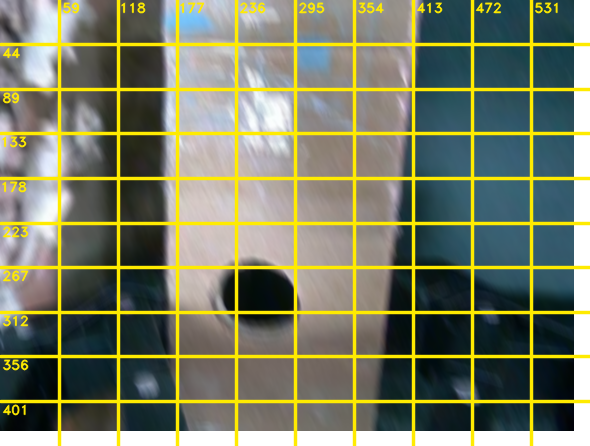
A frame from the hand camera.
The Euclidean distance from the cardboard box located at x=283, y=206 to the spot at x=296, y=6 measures four centimetres.
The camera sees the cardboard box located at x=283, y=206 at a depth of twelve centimetres.
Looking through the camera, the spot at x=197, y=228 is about twelve centimetres away.
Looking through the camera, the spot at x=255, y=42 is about twelve centimetres away.
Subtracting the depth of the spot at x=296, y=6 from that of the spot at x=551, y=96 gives sixteen centimetres.
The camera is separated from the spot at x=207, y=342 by thirteen centimetres.
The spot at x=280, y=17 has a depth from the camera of twelve centimetres.
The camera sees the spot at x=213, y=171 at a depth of twelve centimetres.
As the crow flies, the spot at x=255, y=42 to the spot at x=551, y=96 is twenty-one centimetres.
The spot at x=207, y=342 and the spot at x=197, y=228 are three centimetres apart.
